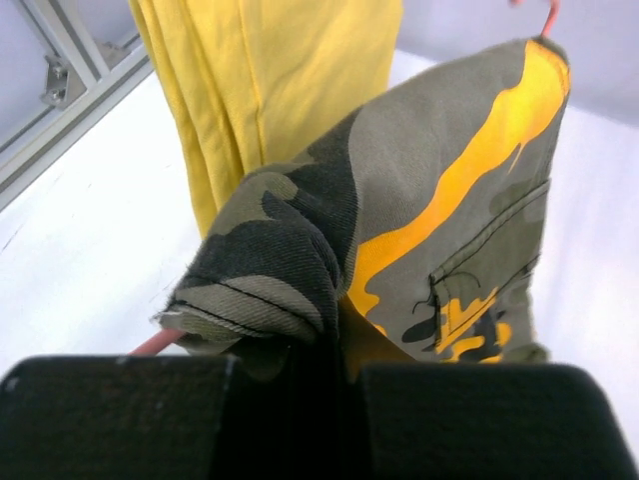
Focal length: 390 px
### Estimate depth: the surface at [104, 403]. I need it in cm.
3.3

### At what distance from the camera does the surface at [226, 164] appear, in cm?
21.8

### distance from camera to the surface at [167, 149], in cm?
47.0

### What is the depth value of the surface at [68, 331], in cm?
35.5

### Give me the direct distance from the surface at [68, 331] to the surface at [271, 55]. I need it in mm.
311

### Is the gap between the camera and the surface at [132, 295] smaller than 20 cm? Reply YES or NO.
NO

